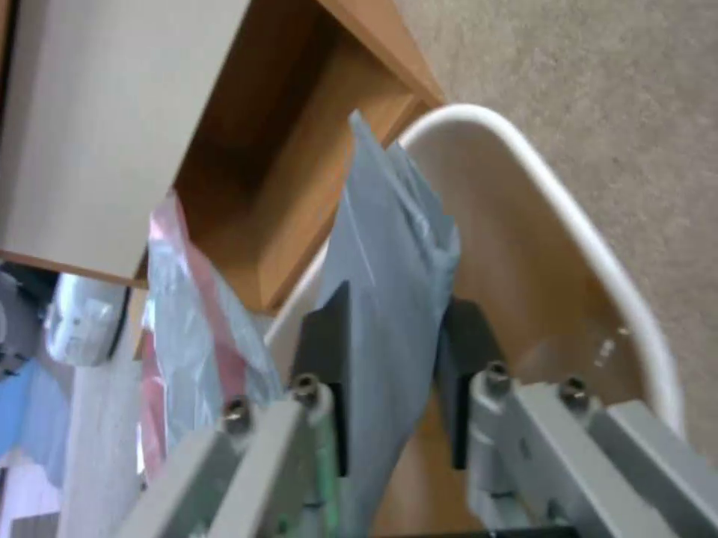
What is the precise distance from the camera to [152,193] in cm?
44.2

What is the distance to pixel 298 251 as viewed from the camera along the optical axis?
23.75 inches

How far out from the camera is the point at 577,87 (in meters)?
0.399

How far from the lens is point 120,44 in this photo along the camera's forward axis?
334 mm

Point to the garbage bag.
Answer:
(392, 299)

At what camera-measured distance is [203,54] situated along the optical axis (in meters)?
0.369

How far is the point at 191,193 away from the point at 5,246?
0.287m

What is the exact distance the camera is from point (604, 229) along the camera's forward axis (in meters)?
0.357

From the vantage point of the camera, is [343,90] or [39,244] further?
[343,90]

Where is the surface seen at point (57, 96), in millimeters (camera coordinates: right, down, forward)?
(-287, -122, 340)

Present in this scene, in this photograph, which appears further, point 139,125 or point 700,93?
point 139,125

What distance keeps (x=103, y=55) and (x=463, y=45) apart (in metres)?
0.436

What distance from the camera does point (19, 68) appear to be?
12.35 inches

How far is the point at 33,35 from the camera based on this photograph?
0.305 m

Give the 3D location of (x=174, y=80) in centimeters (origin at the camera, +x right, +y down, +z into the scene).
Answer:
(-19.3, -14.6, 37.3)

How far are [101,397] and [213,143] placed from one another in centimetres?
125.6

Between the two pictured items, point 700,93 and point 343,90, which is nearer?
point 700,93

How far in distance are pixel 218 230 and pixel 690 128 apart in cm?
65.6
